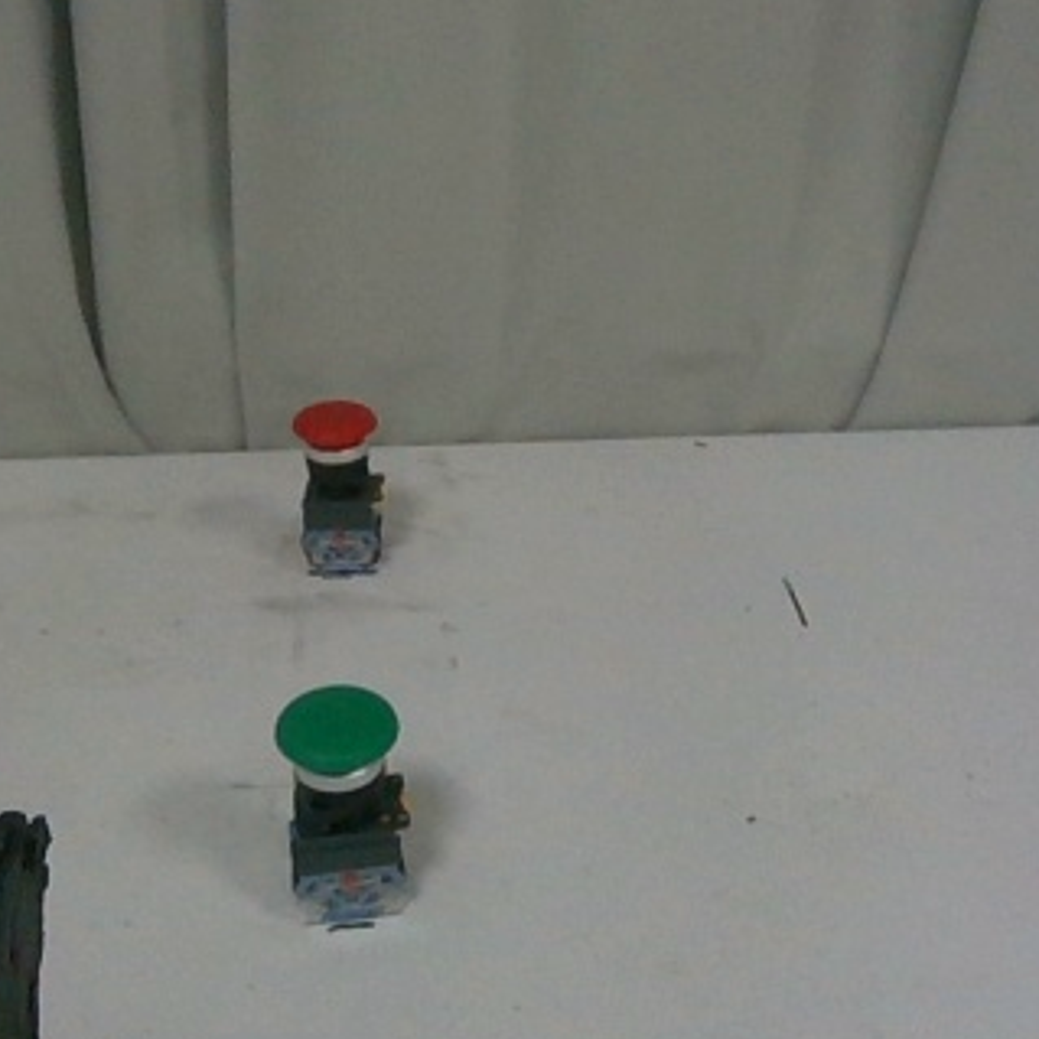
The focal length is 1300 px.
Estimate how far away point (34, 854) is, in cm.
9.9
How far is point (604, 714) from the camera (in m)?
0.52
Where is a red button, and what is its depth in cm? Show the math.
Pixel: (333, 428)
Endpoints: (294, 426), (376, 426)
Size in pixels = 376 − 294 = 82 px
Real size ≈ 3.7 cm
Distance = focal length × real size ÷ size in pixels = 1300 × 3.7 ÷ 82 = 58.7 cm
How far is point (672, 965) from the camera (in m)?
0.41
